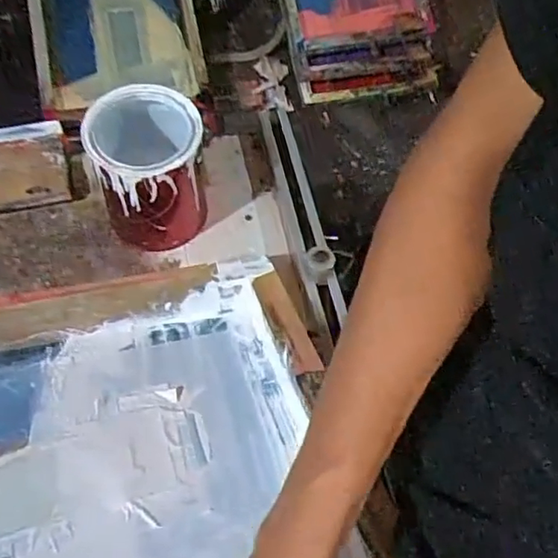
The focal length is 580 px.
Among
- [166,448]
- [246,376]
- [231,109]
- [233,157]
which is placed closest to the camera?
[166,448]

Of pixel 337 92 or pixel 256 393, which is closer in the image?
pixel 256 393

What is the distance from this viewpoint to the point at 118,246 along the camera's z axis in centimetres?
62.8

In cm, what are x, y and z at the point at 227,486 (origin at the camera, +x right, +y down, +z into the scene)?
(-4.0, 16.2, 45.1)

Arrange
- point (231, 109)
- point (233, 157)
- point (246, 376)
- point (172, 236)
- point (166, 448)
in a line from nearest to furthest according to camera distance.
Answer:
point (166, 448), point (246, 376), point (172, 236), point (233, 157), point (231, 109)

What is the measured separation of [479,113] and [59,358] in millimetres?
425

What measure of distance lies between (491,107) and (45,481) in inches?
15.99

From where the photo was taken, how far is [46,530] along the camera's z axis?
0.419 metres

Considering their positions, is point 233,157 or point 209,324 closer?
point 209,324

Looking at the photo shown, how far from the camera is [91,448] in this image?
1.541ft

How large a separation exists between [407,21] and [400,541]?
69.99 inches

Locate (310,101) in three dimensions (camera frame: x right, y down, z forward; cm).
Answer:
(10.3, -57.4, 187.2)

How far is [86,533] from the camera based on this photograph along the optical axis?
16.55 inches

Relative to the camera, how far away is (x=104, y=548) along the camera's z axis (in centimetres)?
41.4

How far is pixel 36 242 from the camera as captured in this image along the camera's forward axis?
62.4cm

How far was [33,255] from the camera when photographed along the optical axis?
2.030 ft

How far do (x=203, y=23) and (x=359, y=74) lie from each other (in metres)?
0.566

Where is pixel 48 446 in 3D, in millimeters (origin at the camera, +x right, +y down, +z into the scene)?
(-187, 136, 469)

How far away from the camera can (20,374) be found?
51.8cm

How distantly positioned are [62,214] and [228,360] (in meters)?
0.257

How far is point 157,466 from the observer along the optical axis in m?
0.463

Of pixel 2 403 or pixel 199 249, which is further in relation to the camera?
pixel 199 249

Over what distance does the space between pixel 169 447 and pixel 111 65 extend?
1.449 metres
